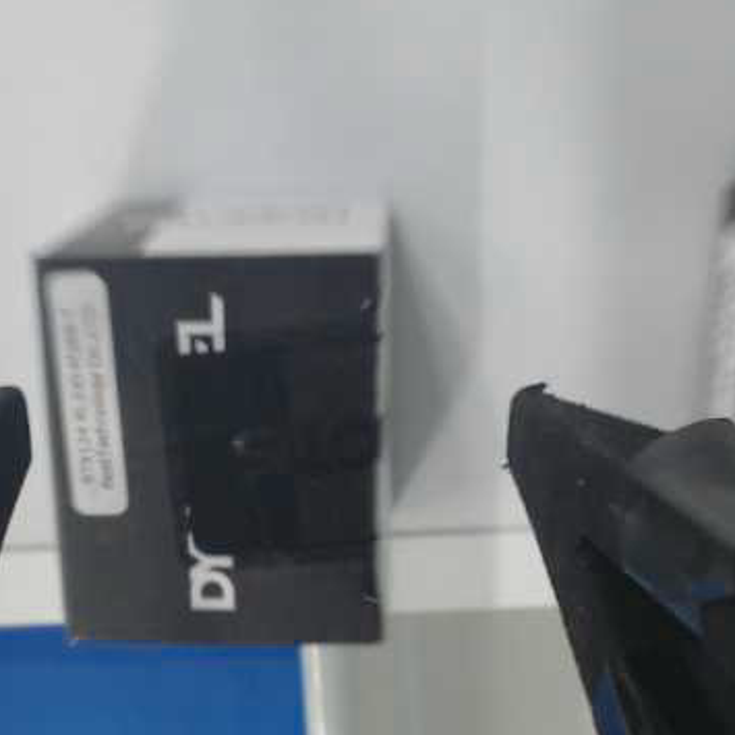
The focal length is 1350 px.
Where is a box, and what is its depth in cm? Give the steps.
Pixel: (212, 328)
Edges: (50, 423), (379, 423)
Size in pixels = 379 − 50 = 329 px
True size ≈ 4.7 cm
Distance from the camera = focal length × true size ÷ size in pixels = 1350 × 4.7 ÷ 329 = 19.3 cm
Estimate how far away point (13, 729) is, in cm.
35.6
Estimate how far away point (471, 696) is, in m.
0.329
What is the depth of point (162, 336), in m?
0.188
